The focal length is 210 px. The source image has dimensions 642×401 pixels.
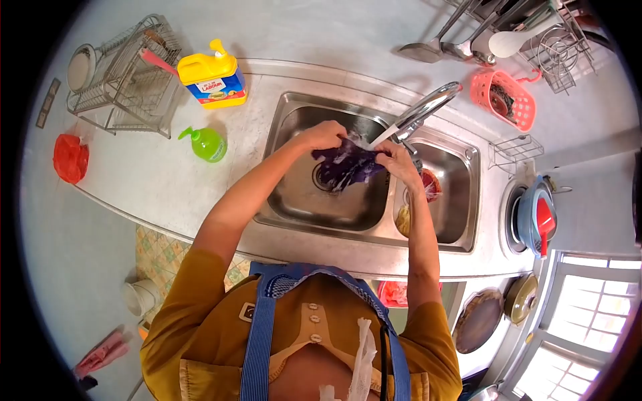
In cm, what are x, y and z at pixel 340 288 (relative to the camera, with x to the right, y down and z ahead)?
(0.7, 13.8, 29.6)

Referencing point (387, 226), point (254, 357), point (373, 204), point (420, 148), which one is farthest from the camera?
point (420, 148)

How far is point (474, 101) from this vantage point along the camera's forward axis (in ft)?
1.263

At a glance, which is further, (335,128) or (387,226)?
(387,226)

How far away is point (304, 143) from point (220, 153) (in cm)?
29.1

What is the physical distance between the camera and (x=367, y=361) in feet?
0.498

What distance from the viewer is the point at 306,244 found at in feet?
1.749

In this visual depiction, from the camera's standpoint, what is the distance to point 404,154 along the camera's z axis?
407mm

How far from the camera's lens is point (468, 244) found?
63.1cm

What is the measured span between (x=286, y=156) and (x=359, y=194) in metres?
0.494

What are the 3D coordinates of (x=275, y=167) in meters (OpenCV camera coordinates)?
(-0.101, -0.051, 0.329)

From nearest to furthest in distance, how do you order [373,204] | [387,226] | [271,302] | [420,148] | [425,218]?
1. [271,302]
2. [425,218]
3. [387,226]
4. [373,204]
5. [420,148]

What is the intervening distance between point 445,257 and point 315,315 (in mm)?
537

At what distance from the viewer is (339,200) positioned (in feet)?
2.607

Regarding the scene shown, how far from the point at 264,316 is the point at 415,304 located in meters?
0.263

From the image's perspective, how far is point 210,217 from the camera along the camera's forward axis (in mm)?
267

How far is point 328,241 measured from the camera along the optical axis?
0.545 m

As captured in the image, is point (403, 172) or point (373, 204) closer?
point (403, 172)

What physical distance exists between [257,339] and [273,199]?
56.1 centimetres

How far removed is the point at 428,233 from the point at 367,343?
26.2 centimetres

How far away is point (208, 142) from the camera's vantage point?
0.434 m

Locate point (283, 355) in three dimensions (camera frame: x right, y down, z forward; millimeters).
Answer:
(-49, 146, 146)
